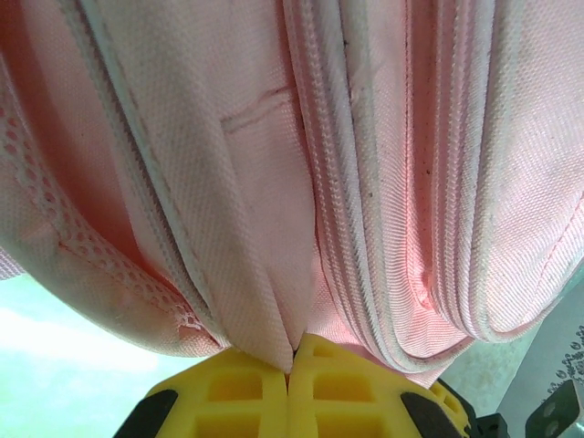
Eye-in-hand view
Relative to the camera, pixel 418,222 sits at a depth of 0.094 meters.
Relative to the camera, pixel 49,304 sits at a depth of 0.136 meters.
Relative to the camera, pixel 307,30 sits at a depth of 0.062 meters.
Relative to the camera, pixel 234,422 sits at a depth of 0.059 meters.
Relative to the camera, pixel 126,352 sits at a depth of 0.161 meters.
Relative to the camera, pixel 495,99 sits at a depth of 0.072 meters.
